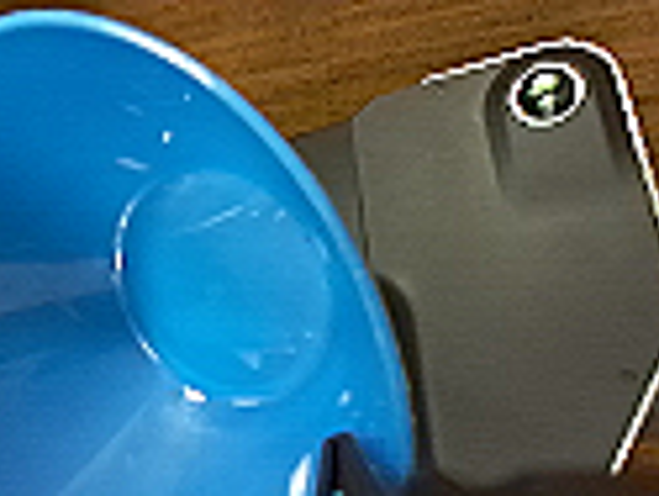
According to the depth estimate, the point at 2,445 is 15.2 cm from the camera.
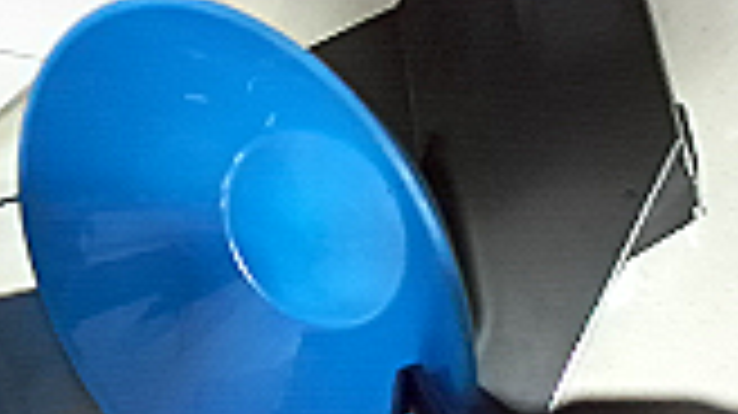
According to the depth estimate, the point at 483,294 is 39.9 cm from the camera.
